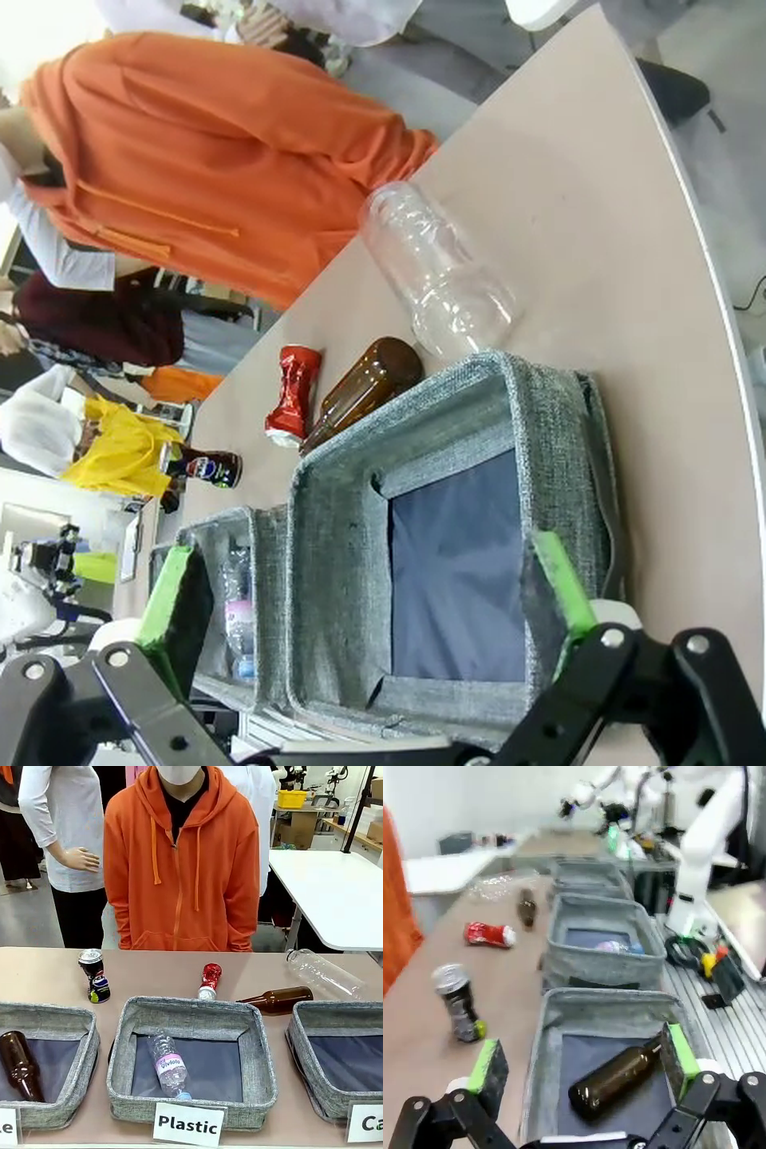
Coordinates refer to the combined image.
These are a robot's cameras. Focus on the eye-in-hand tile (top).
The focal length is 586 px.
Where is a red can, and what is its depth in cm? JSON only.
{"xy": [297, 393], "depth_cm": 72.4}
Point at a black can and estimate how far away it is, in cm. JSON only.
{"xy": [206, 468], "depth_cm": 95.8}
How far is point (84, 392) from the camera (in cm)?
260.9
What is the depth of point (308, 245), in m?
0.832
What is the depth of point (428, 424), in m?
0.425
